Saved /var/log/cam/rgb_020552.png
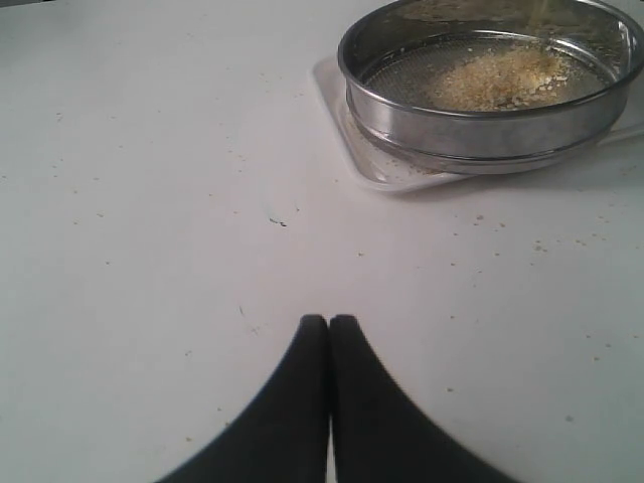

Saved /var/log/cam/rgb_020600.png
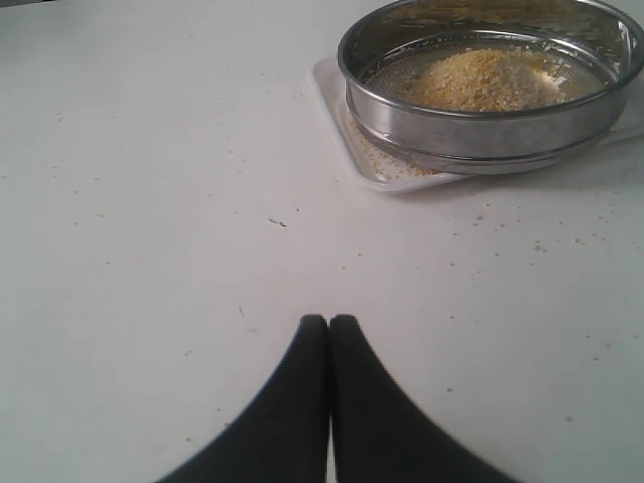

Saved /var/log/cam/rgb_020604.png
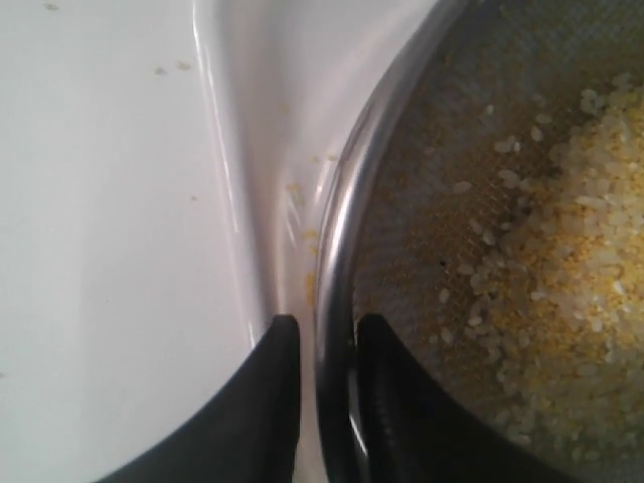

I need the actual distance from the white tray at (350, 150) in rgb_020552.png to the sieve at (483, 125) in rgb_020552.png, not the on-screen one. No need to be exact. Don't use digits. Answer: eleven centimetres
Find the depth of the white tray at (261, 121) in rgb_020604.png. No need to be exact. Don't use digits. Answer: thirteen centimetres
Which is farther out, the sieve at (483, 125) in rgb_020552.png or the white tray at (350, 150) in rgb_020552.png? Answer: the white tray
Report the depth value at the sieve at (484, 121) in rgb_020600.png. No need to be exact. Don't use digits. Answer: twenty-eight centimetres
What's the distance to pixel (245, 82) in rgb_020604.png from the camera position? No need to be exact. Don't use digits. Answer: thirteen centimetres
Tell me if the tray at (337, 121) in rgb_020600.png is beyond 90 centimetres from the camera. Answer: nope
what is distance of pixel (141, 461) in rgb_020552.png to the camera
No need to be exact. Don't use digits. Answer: twenty-two centimetres
